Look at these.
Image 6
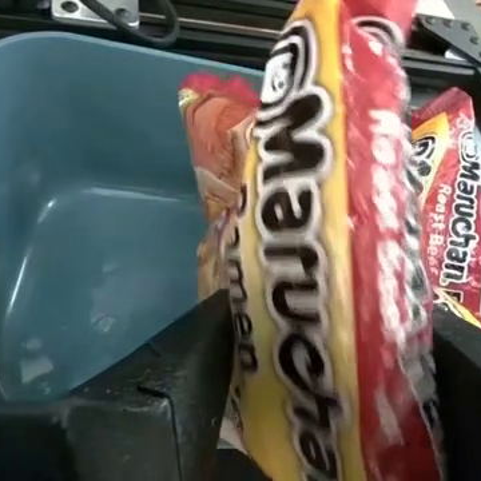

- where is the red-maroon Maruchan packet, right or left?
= right
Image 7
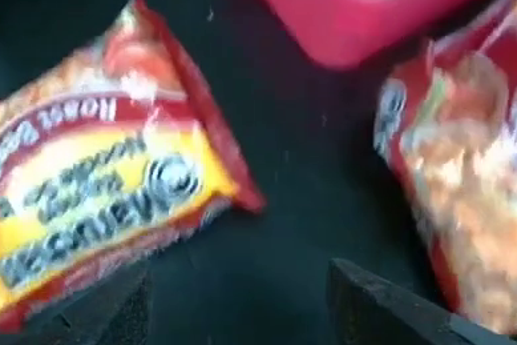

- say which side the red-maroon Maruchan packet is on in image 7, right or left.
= right
